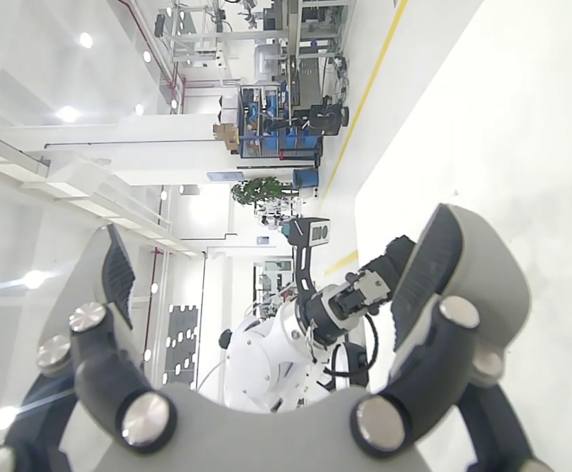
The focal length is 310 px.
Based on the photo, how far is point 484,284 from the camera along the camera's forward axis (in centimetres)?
8.2

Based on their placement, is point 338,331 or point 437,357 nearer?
point 437,357

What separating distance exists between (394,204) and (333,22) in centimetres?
429.1

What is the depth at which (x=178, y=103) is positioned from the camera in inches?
247.49

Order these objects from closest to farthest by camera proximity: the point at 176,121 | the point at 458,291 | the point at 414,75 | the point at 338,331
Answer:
the point at 458,291 < the point at 338,331 < the point at 414,75 < the point at 176,121

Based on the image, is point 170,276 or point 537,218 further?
point 170,276

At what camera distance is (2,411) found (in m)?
4.35

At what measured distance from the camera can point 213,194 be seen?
7202 millimetres

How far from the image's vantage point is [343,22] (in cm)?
372.4

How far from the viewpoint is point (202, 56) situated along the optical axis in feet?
13.38

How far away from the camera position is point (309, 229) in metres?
0.39

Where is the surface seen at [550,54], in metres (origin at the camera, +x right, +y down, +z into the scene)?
(0.223, -0.156, 0.260)

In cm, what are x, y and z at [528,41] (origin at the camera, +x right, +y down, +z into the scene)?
(22.2, -18.0, 28.0)

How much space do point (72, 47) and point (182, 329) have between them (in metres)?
6.11

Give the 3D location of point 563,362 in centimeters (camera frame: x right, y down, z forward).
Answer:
(21.8, 9.7, 27.2)

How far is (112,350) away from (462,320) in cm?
8.1

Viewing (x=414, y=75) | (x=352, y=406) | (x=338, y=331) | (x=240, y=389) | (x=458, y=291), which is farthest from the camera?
(x=414, y=75)

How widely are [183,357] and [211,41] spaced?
257.09 inches

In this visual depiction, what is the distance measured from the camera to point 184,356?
7.25 meters

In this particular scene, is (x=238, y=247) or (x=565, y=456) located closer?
(x=565, y=456)

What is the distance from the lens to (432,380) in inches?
2.74

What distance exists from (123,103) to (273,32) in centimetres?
362.5

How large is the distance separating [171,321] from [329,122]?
5.90 metres
